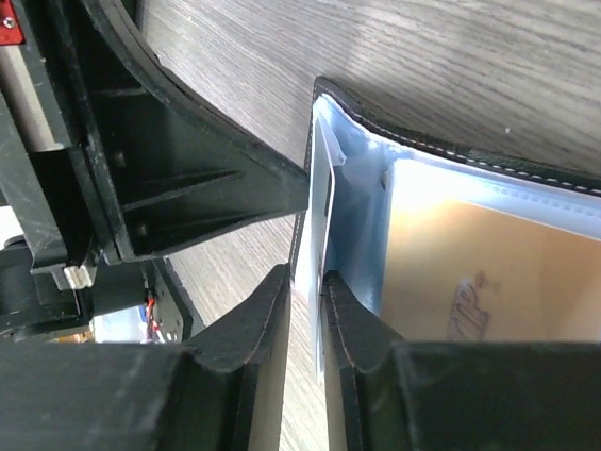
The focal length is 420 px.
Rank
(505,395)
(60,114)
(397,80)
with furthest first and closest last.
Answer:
(397,80) > (60,114) > (505,395)

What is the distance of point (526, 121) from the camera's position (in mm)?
114

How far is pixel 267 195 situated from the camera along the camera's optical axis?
17.6cm

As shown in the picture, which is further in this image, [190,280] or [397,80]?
[190,280]

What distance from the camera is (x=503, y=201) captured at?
0.357 feet

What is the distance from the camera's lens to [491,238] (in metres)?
0.11

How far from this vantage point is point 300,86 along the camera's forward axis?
19.5cm

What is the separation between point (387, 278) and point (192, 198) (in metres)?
0.08

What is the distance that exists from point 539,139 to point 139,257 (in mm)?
138

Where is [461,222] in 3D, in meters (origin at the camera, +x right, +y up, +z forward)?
(0.046, 0.001, 0.118)

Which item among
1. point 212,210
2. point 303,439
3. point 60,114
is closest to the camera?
point 60,114

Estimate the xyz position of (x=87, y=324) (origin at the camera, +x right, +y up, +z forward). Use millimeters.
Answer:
(-193, -90, 380)

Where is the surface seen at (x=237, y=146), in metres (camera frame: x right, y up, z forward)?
(-0.024, 0.030, 0.158)

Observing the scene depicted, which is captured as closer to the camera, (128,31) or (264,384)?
(264,384)

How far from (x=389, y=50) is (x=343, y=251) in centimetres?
7.4

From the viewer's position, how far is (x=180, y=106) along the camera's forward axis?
5.43 inches

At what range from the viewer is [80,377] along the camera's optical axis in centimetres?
3.3

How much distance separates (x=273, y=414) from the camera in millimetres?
91

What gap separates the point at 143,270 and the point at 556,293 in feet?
1.26

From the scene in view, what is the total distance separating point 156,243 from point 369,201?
0.08 m

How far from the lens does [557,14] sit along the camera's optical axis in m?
0.10

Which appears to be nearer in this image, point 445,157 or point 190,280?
point 445,157

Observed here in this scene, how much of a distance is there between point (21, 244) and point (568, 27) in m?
0.42
